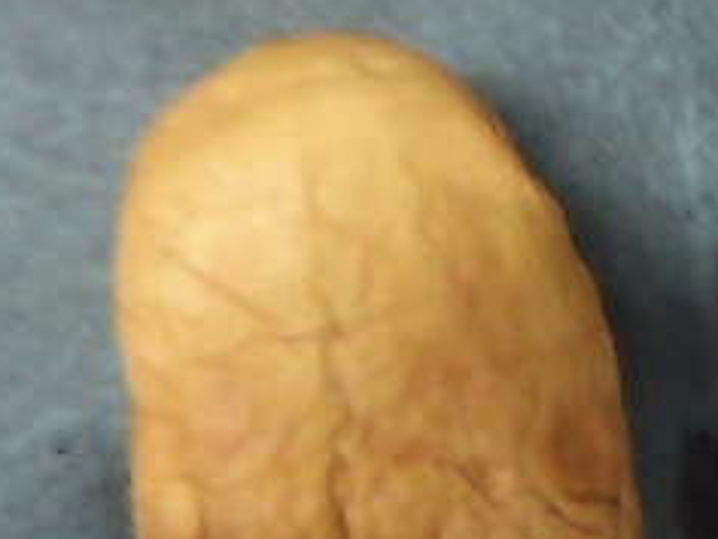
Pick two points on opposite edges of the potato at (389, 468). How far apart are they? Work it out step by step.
True size ≈ 5.0 cm
Edge pixels: (133, 490), (630, 449)
Size in the image = √((630 − 133)² + (490 − 449)²) = 499 px
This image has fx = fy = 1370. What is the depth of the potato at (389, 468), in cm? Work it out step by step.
Depth = focal length × true size / size in the image = 1370 × 5.0 / 499 = 13.7 cm
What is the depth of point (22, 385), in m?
0.169
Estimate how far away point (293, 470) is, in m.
0.133
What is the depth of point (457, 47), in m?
0.169
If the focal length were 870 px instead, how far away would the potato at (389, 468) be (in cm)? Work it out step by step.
Depth = focal length × true size / size in the image = 870 × 5.0 / 499 = 8.7 cm
